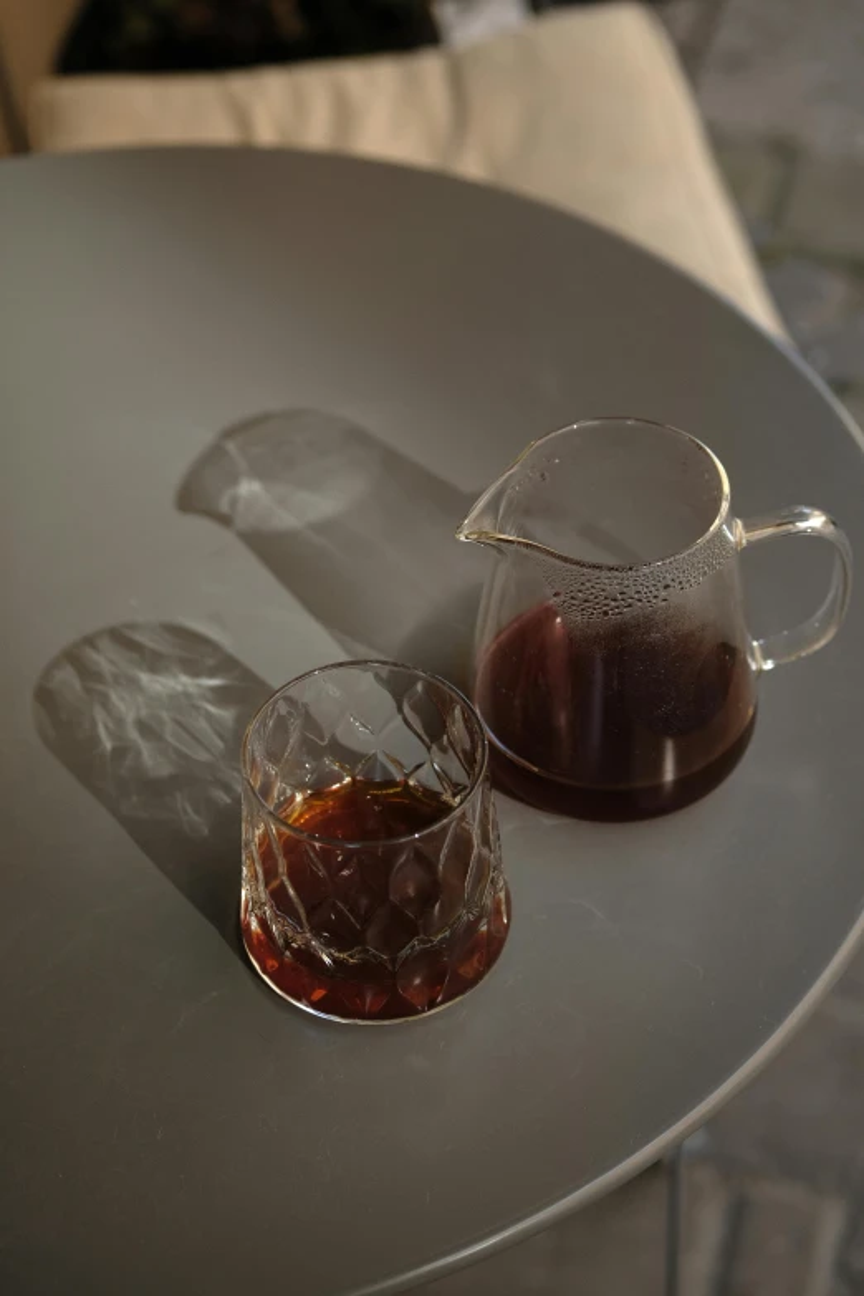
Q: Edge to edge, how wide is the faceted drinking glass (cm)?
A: 8.1
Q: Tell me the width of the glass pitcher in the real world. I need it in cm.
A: 13.3
